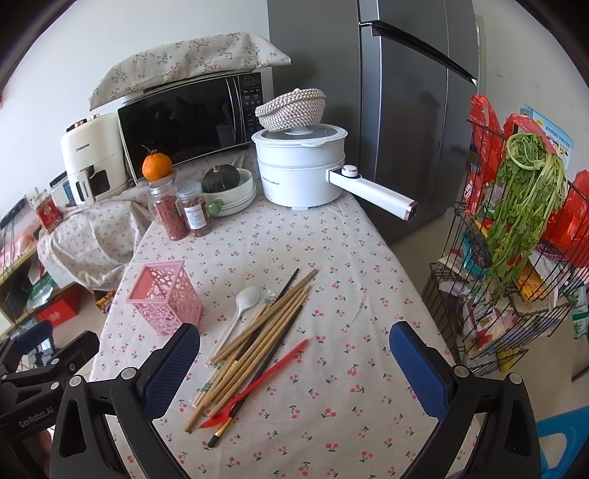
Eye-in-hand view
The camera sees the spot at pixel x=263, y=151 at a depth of 18.5 inches.
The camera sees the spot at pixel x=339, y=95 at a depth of 21.2 inches.
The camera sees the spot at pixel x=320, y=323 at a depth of 12.7 inches.
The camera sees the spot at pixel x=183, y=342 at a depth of 3.5 inches.
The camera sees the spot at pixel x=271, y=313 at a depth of 13.1 inches.
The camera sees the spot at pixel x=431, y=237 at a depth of 35.9 inches.
